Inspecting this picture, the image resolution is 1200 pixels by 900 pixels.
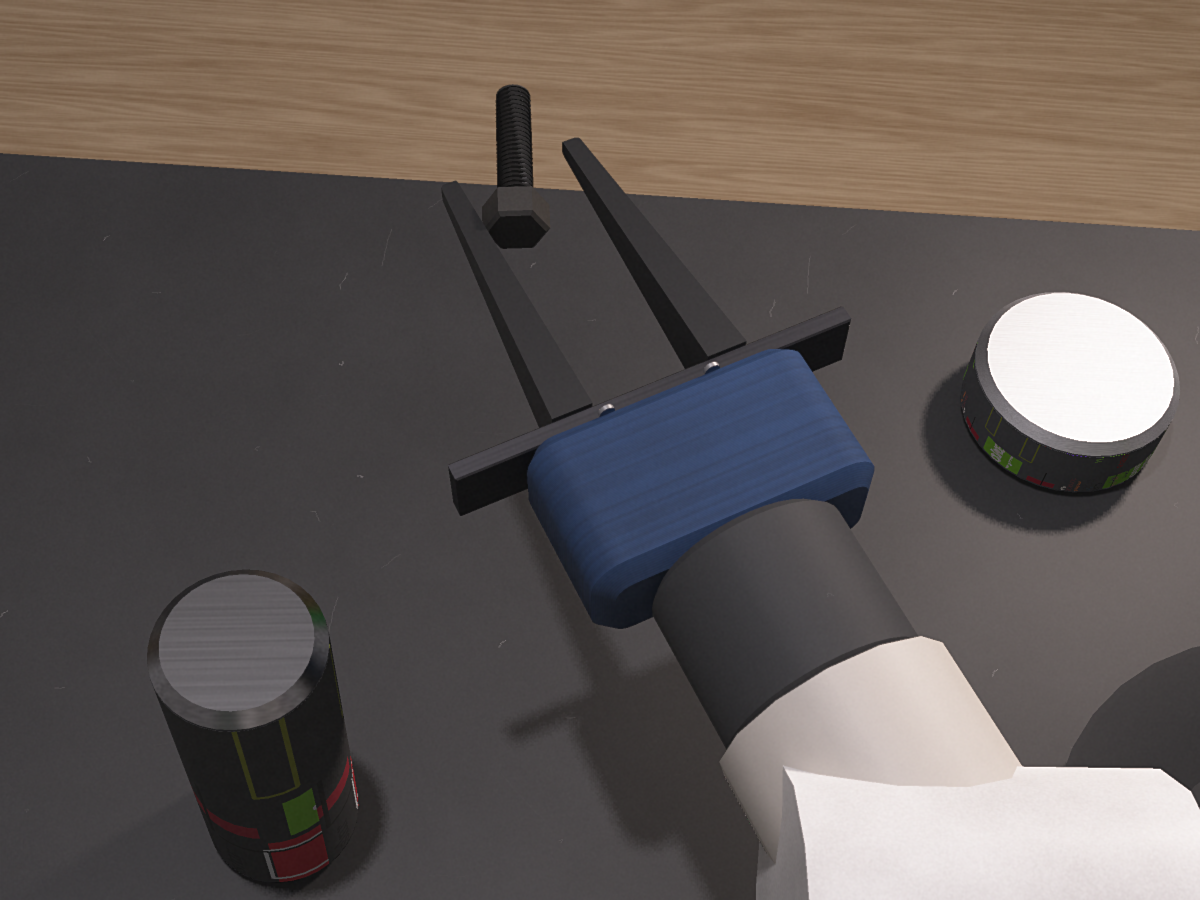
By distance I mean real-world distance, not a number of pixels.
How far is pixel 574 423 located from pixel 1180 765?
0.292 m

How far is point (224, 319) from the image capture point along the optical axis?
2.374ft

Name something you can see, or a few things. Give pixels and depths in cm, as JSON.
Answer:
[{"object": "bolt", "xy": [515, 192], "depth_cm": 52.5}]

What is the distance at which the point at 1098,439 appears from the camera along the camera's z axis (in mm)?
668

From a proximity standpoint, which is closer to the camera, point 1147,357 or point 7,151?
point 1147,357

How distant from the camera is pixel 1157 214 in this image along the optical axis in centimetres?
166.0

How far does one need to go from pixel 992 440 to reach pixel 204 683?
0.355 m

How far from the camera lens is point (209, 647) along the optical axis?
1.597 feet

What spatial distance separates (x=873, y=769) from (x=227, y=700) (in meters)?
0.188

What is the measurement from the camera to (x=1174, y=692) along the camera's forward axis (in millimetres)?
628

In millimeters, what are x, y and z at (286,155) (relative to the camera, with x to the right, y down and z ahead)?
(-309, -290, 1644)

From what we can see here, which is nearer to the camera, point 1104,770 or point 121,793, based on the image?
point 1104,770

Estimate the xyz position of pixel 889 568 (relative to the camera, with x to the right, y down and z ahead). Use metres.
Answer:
(0.116, 0.048, 0.670)

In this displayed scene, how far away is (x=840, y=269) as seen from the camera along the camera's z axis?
758mm

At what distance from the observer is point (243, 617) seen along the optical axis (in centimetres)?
49.3

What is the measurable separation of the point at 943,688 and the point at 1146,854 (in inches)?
2.47

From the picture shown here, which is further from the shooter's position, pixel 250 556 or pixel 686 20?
pixel 686 20

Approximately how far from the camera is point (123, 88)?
5.525ft
